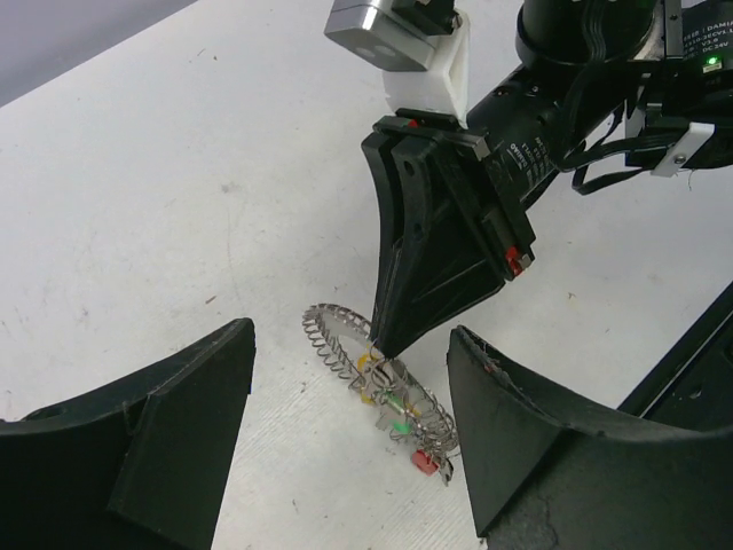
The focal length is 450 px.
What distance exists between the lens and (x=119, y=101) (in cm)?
53.1

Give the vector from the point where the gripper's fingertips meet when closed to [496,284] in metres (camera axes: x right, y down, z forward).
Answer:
(0.077, -0.015, 0.095)

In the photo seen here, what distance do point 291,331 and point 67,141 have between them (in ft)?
1.137

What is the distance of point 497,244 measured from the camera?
0.747 ft

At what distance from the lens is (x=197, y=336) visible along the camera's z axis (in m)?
0.446

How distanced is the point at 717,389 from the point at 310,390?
408 millimetres

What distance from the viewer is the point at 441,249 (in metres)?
0.224

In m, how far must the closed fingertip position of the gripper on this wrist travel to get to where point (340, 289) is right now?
0.319

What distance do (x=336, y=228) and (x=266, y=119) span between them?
0.164m

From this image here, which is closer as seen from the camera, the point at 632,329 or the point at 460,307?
the point at 460,307

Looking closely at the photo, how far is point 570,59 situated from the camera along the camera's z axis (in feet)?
0.695

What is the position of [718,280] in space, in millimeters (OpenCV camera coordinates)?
(389, 0, 488)

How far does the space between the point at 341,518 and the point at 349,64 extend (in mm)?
509

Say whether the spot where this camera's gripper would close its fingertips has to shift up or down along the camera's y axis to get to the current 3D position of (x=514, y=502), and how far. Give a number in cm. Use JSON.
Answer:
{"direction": "down", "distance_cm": 2.3}

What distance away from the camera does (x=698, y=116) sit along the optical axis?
22.9 centimetres

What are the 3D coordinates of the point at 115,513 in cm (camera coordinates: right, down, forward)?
(-3.9, 3.7, 7.0)

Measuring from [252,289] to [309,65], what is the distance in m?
0.297

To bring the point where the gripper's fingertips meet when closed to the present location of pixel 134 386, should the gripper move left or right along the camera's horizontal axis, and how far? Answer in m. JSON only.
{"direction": "left", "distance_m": 0.041}

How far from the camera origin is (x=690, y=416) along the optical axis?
43.9cm

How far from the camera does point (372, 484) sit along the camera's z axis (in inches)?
16.07

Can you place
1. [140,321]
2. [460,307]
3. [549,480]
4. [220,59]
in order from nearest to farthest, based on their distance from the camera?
[549,480]
[460,307]
[140,321]
[220,59]

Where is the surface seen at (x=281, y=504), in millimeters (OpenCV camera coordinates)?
(-74, 200, 400)

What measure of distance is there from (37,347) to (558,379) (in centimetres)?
51.5

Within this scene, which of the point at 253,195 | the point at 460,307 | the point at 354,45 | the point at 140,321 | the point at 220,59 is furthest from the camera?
the point at 220,59

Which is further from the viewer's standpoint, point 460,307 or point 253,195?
point 253,195

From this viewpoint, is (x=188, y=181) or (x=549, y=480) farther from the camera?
(x=188, y=181)

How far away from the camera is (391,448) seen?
419mm
